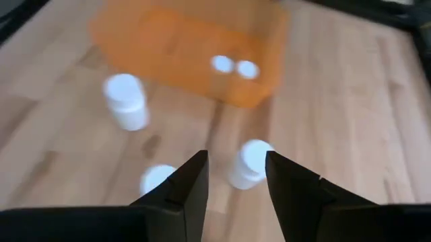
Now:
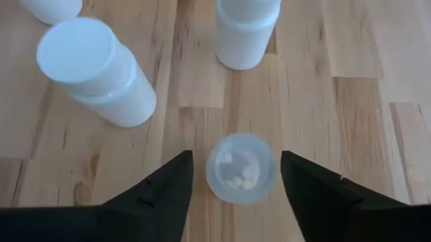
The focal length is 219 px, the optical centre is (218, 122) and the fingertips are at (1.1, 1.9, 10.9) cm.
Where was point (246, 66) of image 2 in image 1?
[244, 188]
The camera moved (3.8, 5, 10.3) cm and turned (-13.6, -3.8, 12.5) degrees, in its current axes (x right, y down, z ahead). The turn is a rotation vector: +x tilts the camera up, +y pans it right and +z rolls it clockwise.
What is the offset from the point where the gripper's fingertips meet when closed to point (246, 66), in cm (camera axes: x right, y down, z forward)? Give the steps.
Same point in image 1: (244, 188)
Lens distortion: small
Corrected for the turn = (244, 188) rotated by (13.6, 3.8, -12.5) degrees = (265, 126)
Shift in y = 126 - 66 = 60 px
Pixels from centre = 126 - 122 = 4 px
Depth = (focal length * move down - pixels from centre * move ahead) / shift = (219 * 5 - 4 * 10.3) / 60 = (1095 - 41.2) / 60 = 1053.8 / 60 = 17.6 cm
Right of the camera = (x - centre x) * depth / focal length = (246 - 218) * 17.6 / 219 = 2.3 cm
Down from the camera = (y - centre y) * depth / focal length = (66 - 122) * 17.6 / 219 = -4.5 cm
Offset = (right, down, depth) - fingertips = (2.3, -4.5, 17.6) - (1.1, 1.9, 10.9) = (1.2, -6.4, 6.7) cm
Is that point where the fingertips would close? no
